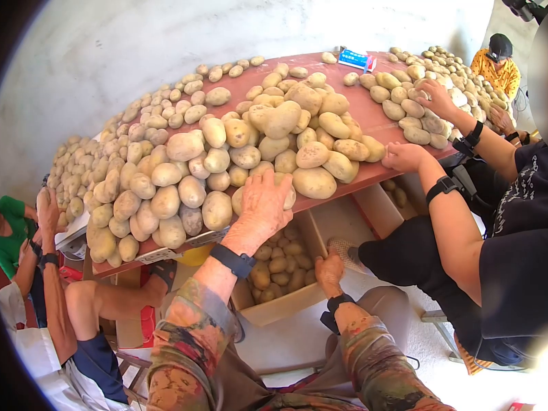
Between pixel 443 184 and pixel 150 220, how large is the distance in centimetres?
55.6

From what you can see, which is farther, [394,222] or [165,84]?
[165,84]

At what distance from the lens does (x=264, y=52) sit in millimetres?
778

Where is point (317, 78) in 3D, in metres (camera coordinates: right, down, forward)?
(0.119, -0.378, 0.535)

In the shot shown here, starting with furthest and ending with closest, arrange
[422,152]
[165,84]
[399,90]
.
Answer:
[165,84] > [399,90] > [422,152]

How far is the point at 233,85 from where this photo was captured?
2.386ft

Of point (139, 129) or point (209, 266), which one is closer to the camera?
point (209, 266)

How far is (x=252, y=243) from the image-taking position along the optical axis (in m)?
0.317

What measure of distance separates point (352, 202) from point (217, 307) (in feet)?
2.548

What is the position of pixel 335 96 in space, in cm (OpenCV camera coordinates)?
(13.6, -25.1, 42.3)

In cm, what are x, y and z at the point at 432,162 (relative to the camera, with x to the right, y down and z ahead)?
(31.0, -8.5, 32.3)

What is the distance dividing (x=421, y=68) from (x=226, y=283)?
0.830 m

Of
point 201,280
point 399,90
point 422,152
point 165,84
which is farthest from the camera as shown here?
point 165,84

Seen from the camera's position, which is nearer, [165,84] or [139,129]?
[139,129]

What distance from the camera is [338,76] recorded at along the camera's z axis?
69.2 cm

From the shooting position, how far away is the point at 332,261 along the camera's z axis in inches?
19.28

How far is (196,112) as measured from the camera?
58.3 cm

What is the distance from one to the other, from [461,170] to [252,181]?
413mm

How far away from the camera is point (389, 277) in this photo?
0.447 metres

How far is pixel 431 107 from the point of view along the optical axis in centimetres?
39.7

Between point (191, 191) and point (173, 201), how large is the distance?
39 mm

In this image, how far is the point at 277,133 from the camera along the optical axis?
0.378 m

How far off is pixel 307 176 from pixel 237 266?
0.217 meters
